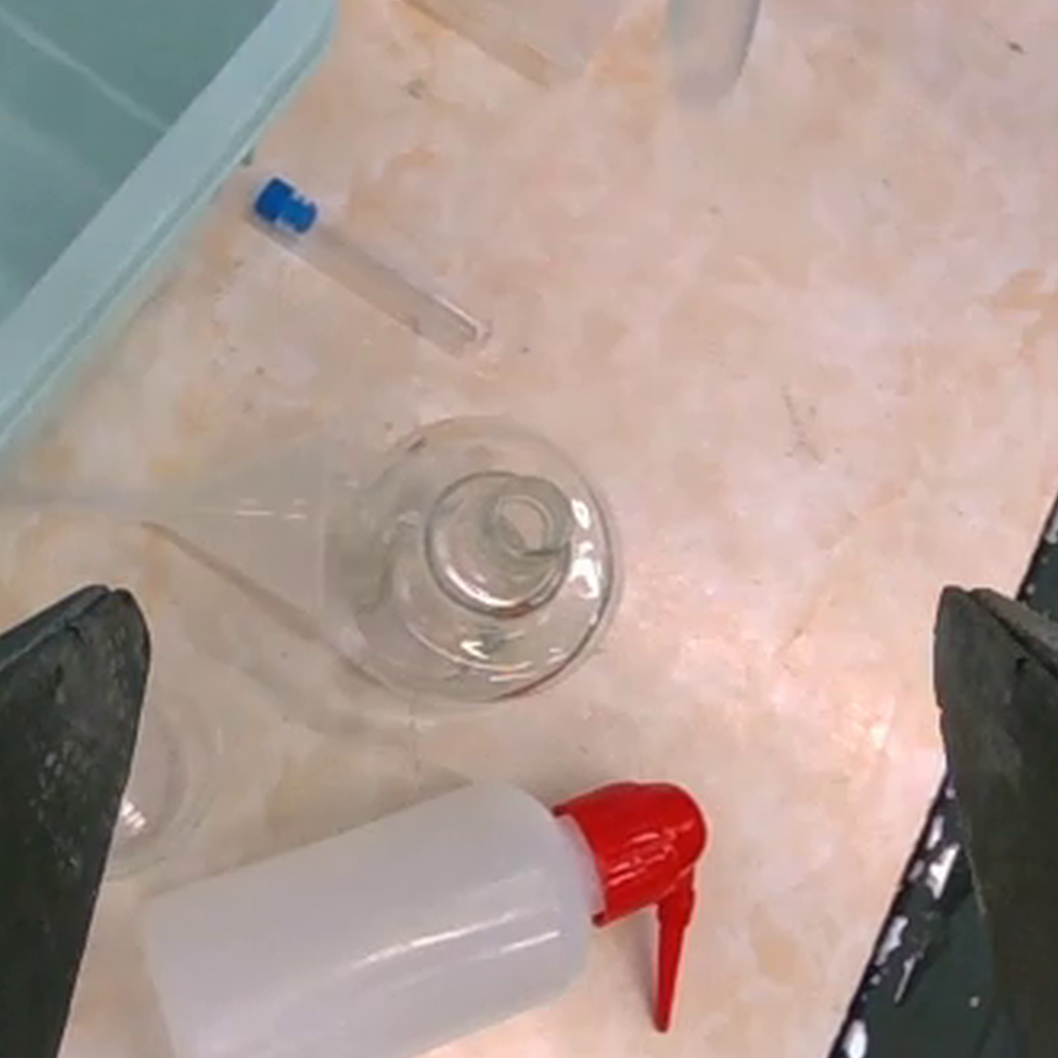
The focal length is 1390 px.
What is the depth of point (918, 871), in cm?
43.2
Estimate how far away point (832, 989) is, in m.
0.41
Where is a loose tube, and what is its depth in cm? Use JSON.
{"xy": [365, 266], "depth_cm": 44.1}
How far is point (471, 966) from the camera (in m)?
0.34
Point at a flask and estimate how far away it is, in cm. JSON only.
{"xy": [484, 560], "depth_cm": 36.7}
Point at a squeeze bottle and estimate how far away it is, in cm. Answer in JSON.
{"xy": [388, 944], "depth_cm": 33.4}
